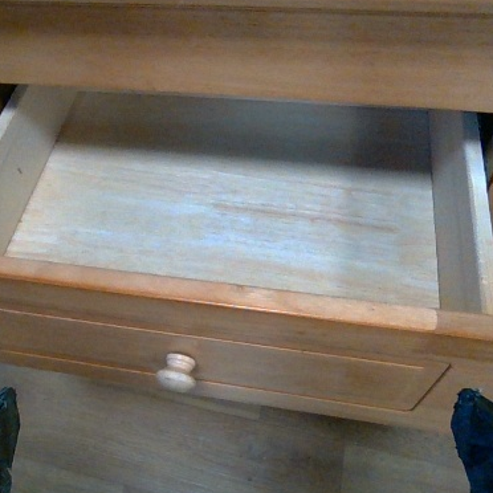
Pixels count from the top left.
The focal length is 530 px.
How far does the drawer at 210,224 sit from the gripper fingertips? (in cm) Format: JSON
=> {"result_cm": 33.4}
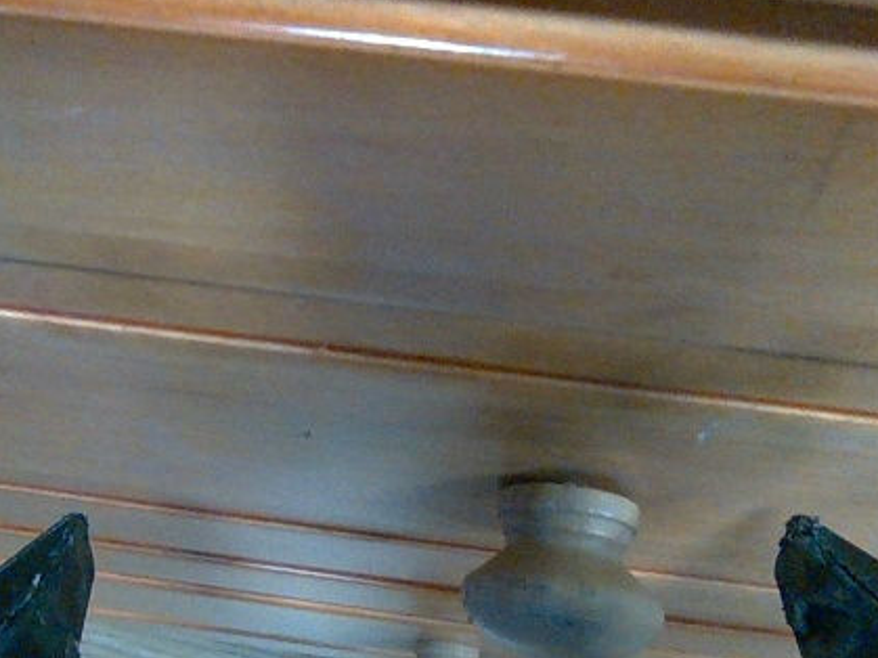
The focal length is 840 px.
How far does the knob at 564,571 sit from the gripper fingertips? (in cm) Format: JSON
=> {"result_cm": 1.8}
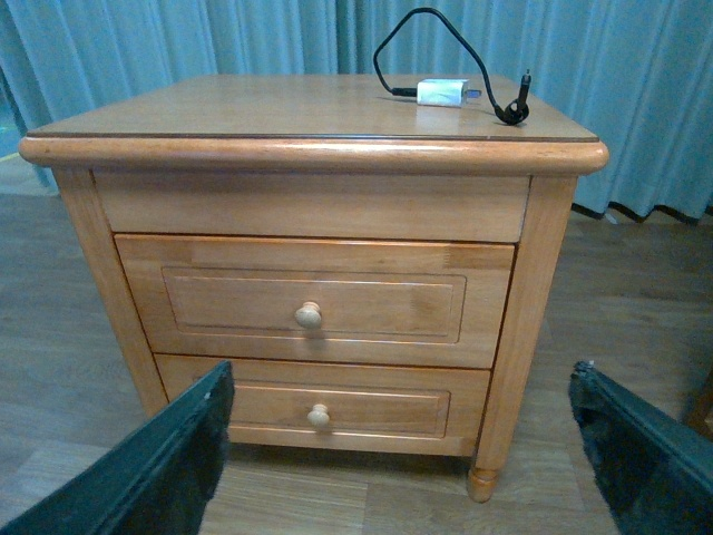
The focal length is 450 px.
How far does the shut drawer at 314,302 sit from the gripper fingertips? (in cm) Format: JSON
=> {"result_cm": 34.0}
